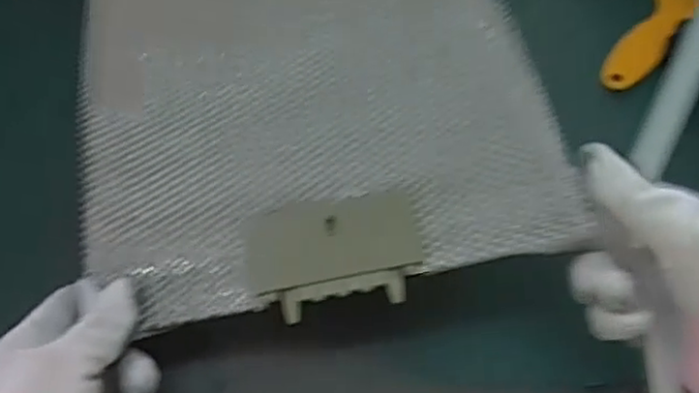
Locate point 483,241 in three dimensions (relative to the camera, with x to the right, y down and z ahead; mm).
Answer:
(67, 22, 348)

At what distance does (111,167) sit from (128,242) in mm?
45

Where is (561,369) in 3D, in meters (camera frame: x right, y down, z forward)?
(0.129, 0.105, 0.423)

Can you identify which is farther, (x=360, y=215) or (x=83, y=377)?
(x=360, y=215)

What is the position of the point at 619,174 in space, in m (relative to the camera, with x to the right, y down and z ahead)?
(0.117, -0.009, 0.302)

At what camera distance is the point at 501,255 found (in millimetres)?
344

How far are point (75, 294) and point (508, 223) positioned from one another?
218mm

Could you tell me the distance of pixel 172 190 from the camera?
379 mm

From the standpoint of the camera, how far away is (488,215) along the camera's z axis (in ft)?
1.163

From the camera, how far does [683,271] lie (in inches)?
11.33

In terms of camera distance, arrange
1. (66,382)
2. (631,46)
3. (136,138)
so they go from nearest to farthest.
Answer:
(66,382), (136,138), (631,46)

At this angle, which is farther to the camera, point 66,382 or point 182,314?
point 182,314

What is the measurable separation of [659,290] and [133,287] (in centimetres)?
24.6

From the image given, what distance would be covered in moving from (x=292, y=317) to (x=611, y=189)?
159mm

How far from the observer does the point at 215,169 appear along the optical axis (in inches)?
15.30

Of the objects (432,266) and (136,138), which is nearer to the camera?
(432,266)

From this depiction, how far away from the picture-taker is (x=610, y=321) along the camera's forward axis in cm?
31.6

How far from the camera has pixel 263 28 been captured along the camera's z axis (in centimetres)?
57.0

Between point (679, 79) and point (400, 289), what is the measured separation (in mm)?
166

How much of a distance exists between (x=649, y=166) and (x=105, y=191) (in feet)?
0.895

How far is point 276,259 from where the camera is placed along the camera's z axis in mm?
352

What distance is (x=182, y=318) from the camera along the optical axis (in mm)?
346

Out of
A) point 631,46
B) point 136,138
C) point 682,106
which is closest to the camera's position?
point 682,106
